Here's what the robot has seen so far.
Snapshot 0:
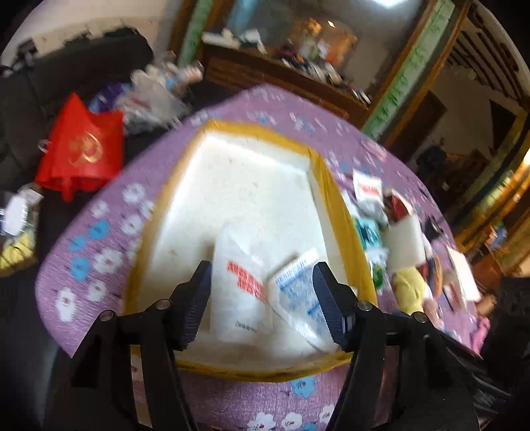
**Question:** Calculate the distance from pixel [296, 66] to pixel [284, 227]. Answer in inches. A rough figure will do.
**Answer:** The actual distance between pixel [296, 66] and pixel [284, 227] is close to 48 in.

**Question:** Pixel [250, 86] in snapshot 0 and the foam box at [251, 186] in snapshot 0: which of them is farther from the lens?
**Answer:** Comparing how far pixel [250, 86] in snapshot 0 and the foam box at [251, 186] in snapshot 0 are from the camera, the farther is pixel [250, 86] in snapshot 0.

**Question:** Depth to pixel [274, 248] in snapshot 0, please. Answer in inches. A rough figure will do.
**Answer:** Relative to the camera, pixel [274, 248] in snapshot 0 sits at a depth of 8 in.

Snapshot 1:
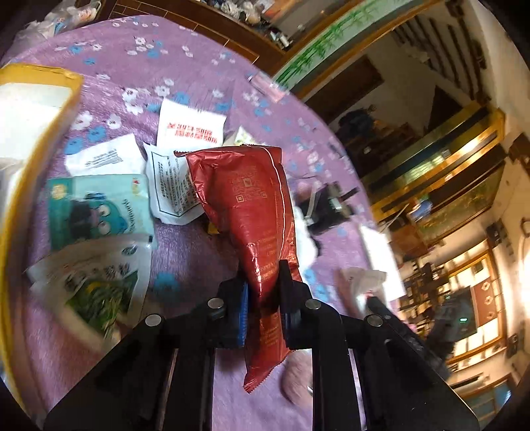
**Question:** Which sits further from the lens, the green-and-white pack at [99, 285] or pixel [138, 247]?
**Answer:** As for pixel [138, 247] and the green-and-white pack at [99, 285], the farther away is pixel [138, 247].

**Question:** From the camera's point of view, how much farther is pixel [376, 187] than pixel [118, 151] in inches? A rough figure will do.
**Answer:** Along the optical axis, pixel [376, 187] lies beyond pixel [118, 151] by 75 in.

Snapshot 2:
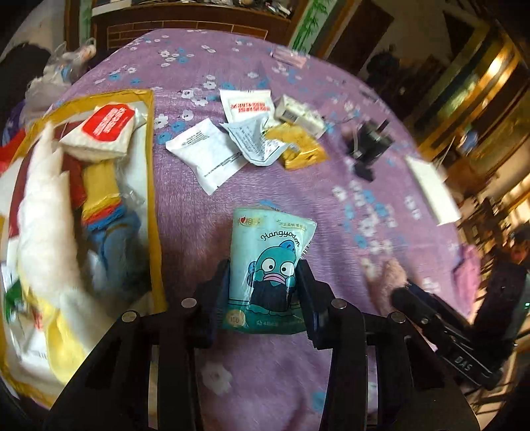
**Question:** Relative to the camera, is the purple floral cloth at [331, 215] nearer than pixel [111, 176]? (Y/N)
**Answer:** N

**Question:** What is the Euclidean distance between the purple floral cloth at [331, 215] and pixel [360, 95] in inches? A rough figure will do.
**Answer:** A string stretched from the purple floral cloth at [331, 215] to pixel [360, 95] would measure 22 in.

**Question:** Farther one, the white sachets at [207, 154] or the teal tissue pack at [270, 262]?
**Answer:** Of the pair the white sachets at [207, 154] and the teal tissue pack at [270, 262], the one farther out is the white sachets.

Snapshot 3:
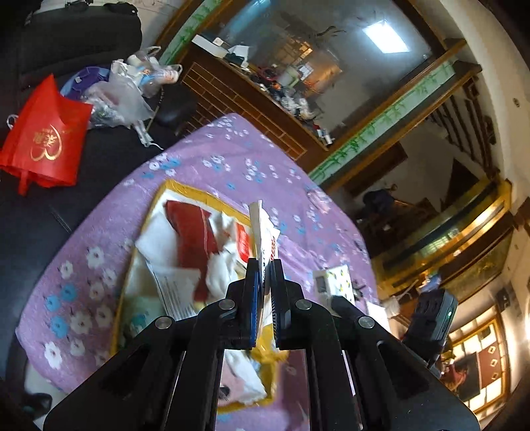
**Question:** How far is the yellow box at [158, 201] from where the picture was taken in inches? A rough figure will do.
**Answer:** The photo places the yellow box at [158, 201] at a depth of 10 in.

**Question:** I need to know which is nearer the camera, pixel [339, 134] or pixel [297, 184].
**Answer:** Between pixel [339, 134] and pixel [297, 184], the one more in the foreground is pixel [297, 184].

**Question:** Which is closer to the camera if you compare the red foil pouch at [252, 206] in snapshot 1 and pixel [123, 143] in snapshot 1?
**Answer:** Between the red foil pouch at [252, 206] in snapshot 1 and pixel [123, 143] in snapshot 1, the lens is nearest to the red foil pouch at [252, 206] in snapshot 1.

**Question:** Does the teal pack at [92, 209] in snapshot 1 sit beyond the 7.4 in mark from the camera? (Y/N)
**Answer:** N

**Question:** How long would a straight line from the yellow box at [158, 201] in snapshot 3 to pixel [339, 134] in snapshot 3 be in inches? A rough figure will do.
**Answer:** Measured point to point, the yellow box at [158, 201] in snapshot 3 and pixel [339, 134] in snapshot 3 are 54 in apart.

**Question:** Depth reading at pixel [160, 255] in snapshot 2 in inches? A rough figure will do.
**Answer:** The z-distance from the camera to pixel [160, 255] in snapshot 2 is 4 in.

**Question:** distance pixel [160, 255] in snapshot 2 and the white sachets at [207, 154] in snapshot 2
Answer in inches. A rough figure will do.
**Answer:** The distance of pixel [160, 255] in snapshot 2 from the white sachets at [207, 154] in snapshot 2 is about 5 in.

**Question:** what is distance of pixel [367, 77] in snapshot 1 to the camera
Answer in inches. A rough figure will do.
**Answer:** Measured from the camera, pixel [367, 77] in snapshot 1 is 126 in away.

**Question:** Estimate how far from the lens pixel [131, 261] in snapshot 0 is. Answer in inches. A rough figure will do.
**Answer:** The camera sees pixel [131, 261] in snapshot 0 at a depth of 5 in.

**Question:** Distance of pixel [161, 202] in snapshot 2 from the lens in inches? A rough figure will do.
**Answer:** Pixel [161, 202] in snapshot 2 is at a depth of 7 in.

